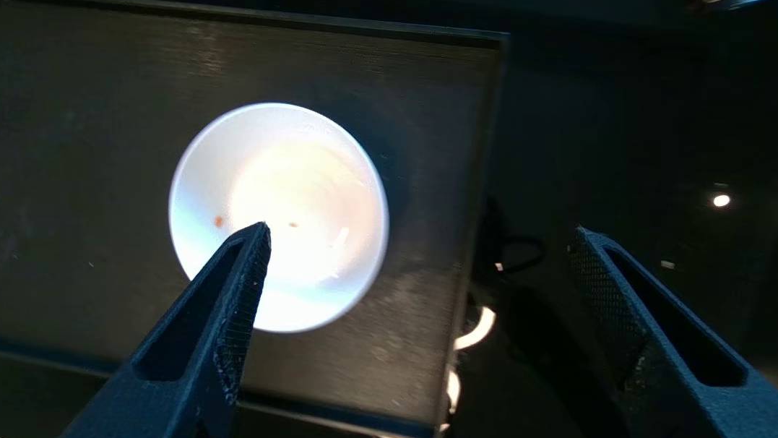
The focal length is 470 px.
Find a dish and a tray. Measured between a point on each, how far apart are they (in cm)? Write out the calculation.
Dish: pixel (279, 212), depth ~ 29.3 cm
Tray: pixel (65, 141), depth ~ 32.3 cm
Offset in the image plane ~ 16.5 cm
Depth offset = 32.3 - 29.3 = 3.0 cm
Total distance = sqrt(offset in the image plane**2 + depth offset**2) = sqrt(16.5**2 + 3.0**2) = 16.8 cm
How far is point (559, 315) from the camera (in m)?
0.29
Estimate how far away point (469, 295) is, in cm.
29.5
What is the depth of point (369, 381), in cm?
31.1
